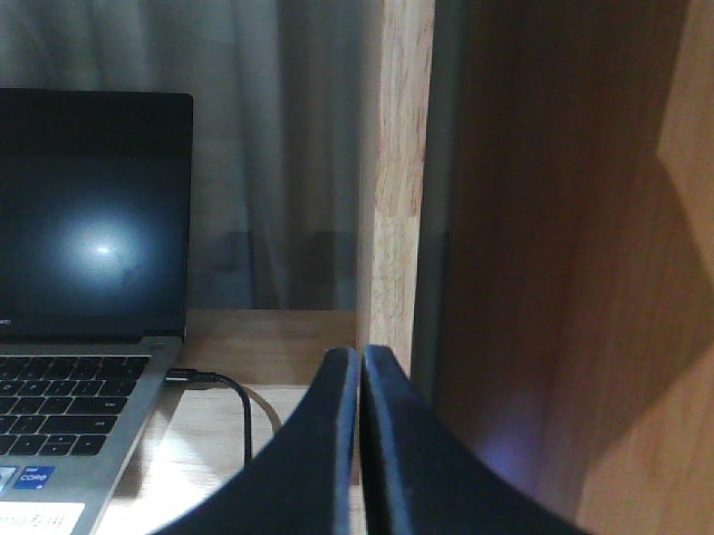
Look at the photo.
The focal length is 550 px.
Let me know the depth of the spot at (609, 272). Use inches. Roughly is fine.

13 in.

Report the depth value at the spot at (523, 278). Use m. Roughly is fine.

0.46 m.

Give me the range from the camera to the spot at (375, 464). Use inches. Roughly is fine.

3 in.

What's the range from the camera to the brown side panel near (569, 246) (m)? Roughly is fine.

0.39 m.

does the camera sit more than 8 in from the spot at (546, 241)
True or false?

True.

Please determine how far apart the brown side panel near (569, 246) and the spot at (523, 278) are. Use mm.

80 mm.

